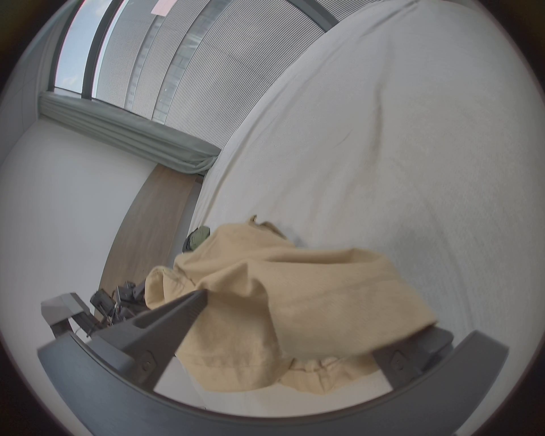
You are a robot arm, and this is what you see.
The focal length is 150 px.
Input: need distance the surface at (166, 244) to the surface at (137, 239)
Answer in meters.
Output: approximately 0.203 meters
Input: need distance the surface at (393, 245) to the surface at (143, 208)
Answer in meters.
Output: approximately 1.275 meters
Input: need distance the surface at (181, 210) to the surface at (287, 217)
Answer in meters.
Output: approximately 1.114 meters
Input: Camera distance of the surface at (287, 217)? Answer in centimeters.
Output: approximately 18.9 centimeters
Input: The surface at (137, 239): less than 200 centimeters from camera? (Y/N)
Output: Y
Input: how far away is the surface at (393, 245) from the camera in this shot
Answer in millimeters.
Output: approximately 85 millimeters
